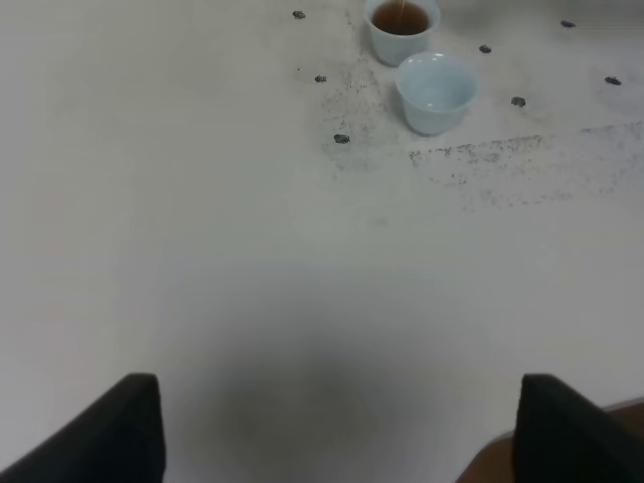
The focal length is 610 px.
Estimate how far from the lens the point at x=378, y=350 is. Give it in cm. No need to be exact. Roughly 33 cm
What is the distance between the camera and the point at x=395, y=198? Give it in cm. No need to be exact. Roughly 39 cm
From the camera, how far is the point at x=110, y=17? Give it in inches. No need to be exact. Roughly 19 in
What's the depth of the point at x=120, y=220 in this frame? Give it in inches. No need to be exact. Roughly 15 in
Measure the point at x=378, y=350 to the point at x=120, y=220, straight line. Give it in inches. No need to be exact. Roughly 7 in
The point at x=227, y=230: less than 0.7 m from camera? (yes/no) Yes
